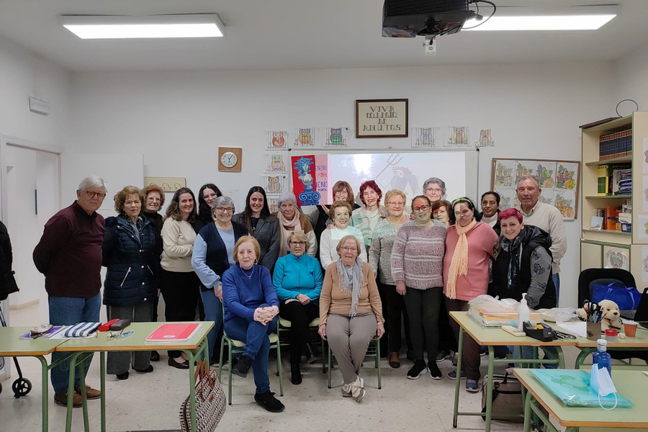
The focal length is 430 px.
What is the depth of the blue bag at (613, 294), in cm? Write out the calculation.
Edges: (592, 286), (639, 301)
True size ~ 30.5 cm
Size in the image = sqrt((639 - 592)**2 + (301 - 286)**2) = 49 px
Depth = focal length * true size / size in the image = 430 * 30.5 / 49 = 267.7 cm
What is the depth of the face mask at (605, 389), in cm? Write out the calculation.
Edges: (593, 364), (612, 409)
True size ~ 17.8 cm
Size in the image = sqrt((612 - 593)**2 + (409 - 364)**2) = 49 px
Depth = focal length * true size / size in the image = 430 * 17.8 / 49 = 156.2 cm
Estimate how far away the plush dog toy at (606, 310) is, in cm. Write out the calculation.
Edges: (575, 312), (619, 311)
True size ~ 24.4 cm
Size in the image = sqrt((619 - 575)**2 + (312 - 311)**2) = 44 px
Depth = focal length * true size / size in the image = 430 * 24.4 / 44 = 238.5 cm
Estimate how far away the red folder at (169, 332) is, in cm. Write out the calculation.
Edges: (145, 340), (199, 324)
True size ~ 30.5 cm
Size in the image = sqrt((199 - 145)**2 + (340 - 324)**2) = 56 px
Depth = focal length * true size / size in the image = 430 * 30.5 / 56 = 234.2 cm
